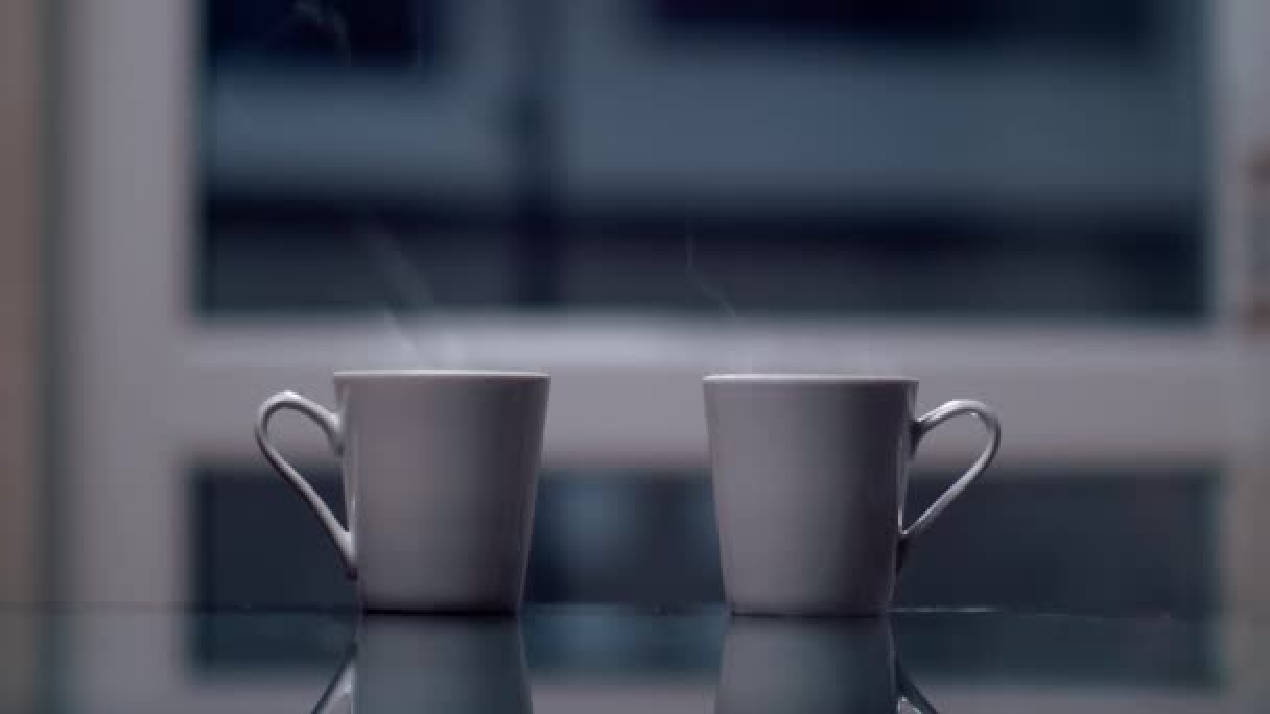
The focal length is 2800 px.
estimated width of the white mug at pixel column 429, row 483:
9.9 centimeters.
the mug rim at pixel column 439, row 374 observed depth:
109.2 centimeters.
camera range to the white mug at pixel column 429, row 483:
110.0 centimeters.
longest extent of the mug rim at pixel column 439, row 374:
8.4 centimeters.
